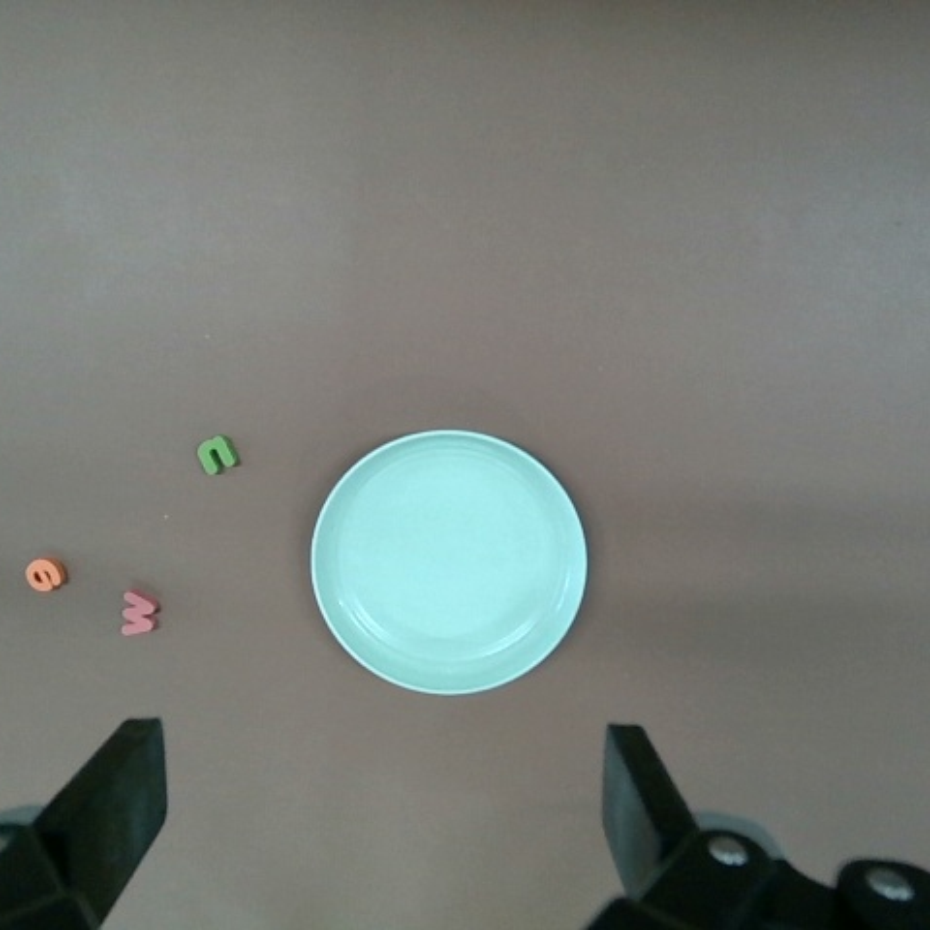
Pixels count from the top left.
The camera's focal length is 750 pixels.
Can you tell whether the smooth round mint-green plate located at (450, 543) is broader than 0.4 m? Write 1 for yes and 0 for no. 0
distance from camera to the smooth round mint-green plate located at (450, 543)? Approximately 56 cm.
